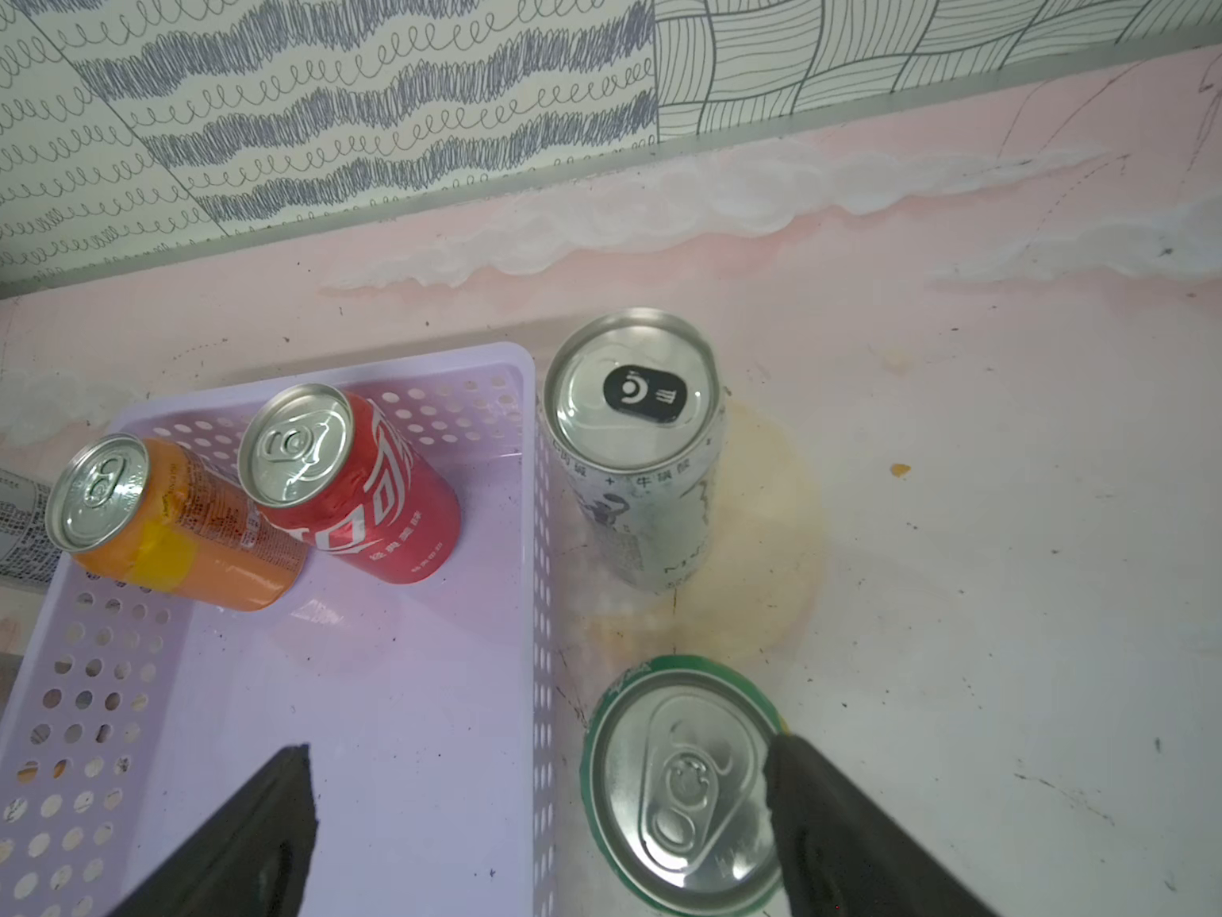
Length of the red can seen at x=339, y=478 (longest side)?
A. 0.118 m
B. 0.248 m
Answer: A
